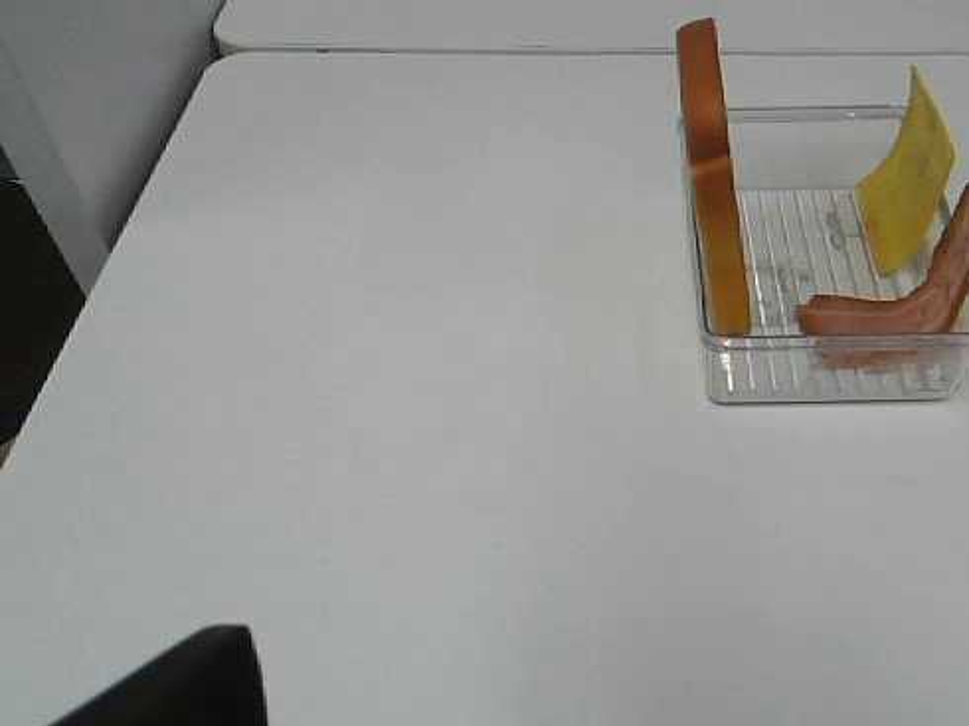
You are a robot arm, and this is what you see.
| gripper advance needed to reach the longer bacon strip at (924,311) (inches) | 15.0 |
| lateral correction for the longer bacon strip at (924,311) | right |
